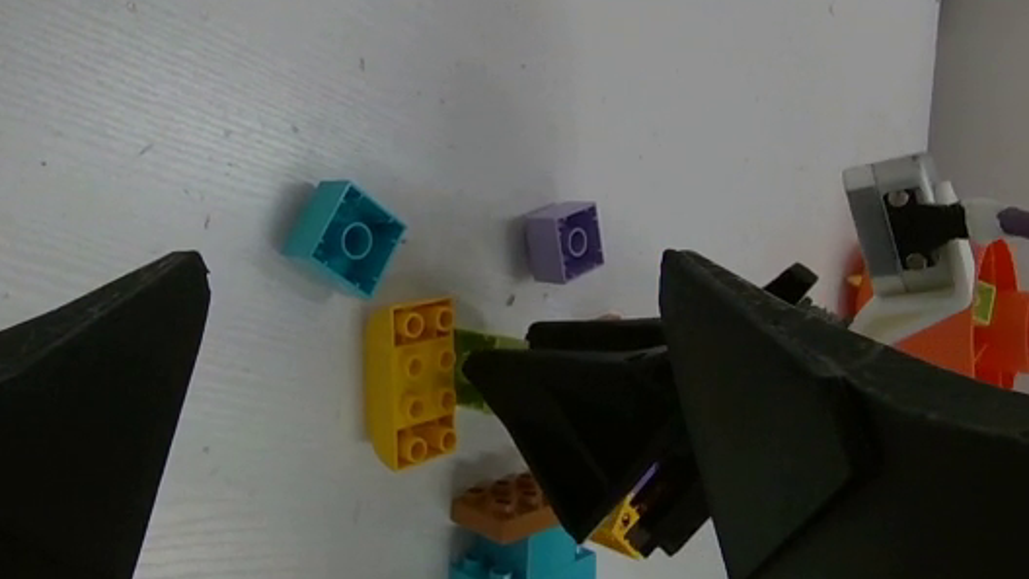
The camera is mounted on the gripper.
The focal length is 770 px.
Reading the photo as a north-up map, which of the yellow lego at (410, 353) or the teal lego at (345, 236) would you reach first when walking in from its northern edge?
the teal lego
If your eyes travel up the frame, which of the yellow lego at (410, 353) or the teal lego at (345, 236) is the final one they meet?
the teal lego
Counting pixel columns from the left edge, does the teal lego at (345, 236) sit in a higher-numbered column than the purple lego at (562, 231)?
no
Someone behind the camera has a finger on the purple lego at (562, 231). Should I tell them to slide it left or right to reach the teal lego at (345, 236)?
left
